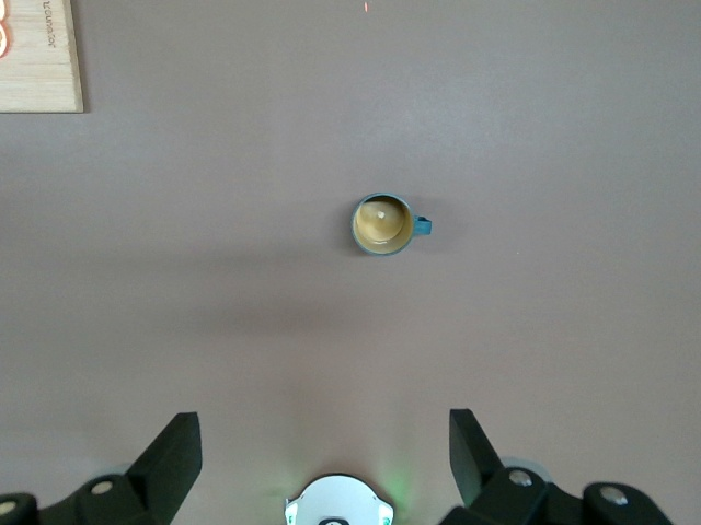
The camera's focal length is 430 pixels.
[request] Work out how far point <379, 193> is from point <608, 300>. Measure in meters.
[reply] 0.390
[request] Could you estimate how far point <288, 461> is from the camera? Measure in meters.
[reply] 0.730
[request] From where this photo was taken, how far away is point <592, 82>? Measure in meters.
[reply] 0.585
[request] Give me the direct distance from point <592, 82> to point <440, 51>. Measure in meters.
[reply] 0.215
